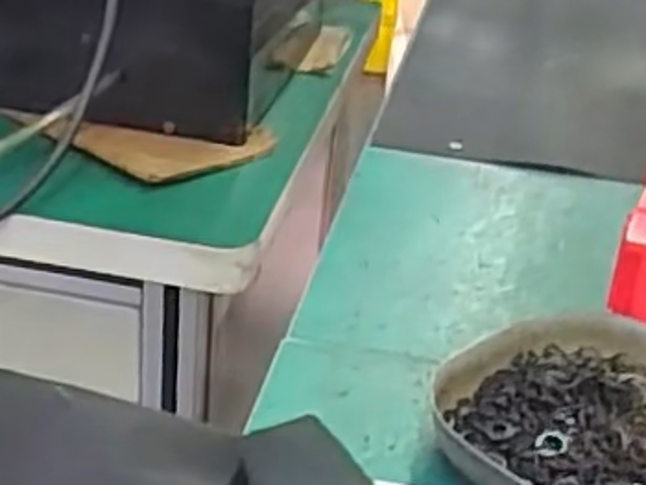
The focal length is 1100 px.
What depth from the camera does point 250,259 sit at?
0.623m

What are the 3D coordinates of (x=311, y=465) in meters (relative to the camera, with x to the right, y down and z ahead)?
(-0.003, 0.056, 0.276)

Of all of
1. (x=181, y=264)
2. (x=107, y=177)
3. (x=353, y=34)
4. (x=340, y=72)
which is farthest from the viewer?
(x=353, y=34)

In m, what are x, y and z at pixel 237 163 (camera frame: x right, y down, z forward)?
(-0.056, -0.051, 0.714)

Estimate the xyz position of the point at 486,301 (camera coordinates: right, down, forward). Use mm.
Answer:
(92, 33, 615)

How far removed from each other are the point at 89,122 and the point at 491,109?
0.316m

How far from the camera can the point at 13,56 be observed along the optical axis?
73.4cm

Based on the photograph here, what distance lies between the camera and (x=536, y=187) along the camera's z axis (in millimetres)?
747

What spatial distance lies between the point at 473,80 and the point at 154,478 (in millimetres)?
723

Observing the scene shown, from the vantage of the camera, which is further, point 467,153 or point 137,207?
point 467,153

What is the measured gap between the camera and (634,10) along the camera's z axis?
1.135 m

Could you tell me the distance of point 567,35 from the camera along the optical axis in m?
1.058

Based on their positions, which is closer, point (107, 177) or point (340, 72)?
point (107, 177)

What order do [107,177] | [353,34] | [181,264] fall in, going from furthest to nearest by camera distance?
[353,34] → [107,177] → [181,264]

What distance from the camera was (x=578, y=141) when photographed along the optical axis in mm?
812

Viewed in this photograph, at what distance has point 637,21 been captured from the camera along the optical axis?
1.099 metres

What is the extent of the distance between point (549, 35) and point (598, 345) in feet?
1.867

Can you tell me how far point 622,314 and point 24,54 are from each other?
42.5cm

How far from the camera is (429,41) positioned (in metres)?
1.030

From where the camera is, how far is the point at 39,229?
62.6 cm

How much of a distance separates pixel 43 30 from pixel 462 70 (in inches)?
15.64

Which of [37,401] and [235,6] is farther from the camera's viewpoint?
[235,6]

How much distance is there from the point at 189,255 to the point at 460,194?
20.4 cm
